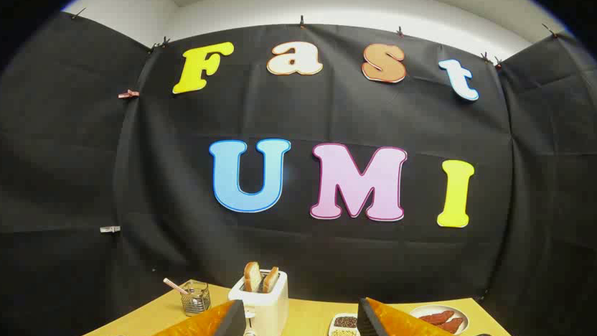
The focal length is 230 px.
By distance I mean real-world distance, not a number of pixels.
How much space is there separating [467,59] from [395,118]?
2.298 ft

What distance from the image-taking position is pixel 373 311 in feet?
0.35

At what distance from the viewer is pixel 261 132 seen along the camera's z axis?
834 mm

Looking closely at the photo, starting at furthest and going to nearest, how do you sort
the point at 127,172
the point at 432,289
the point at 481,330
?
the point at 127,172
the point at 432,289
the point at 481,330

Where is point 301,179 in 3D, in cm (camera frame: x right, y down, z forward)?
(0.8, 4.6, 80.2)

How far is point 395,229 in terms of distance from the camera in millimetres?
764

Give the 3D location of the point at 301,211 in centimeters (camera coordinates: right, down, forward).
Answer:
(1.1, 17.1, 78.5)

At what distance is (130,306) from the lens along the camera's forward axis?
718mm

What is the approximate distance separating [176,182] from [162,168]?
0.10 m

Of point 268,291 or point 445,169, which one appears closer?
point 268,291

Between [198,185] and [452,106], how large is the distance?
1098 millimetres

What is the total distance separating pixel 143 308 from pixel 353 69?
4.032ft

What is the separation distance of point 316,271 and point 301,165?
1.423 ft

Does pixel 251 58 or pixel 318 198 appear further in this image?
pixel 251 58

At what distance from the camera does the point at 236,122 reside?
84.5 cm

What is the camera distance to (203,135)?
844 millimetres

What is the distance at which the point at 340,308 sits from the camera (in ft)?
1.95

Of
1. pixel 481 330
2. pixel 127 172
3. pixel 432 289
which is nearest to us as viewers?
pixel 481 330

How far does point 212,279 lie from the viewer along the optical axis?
0.76 meters

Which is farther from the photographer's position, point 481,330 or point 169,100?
point 169,100

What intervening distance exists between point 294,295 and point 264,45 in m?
1.17

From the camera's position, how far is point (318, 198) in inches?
31.08

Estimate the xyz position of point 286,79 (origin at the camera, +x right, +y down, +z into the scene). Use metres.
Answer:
(-0.048, -0.397, 0.863)
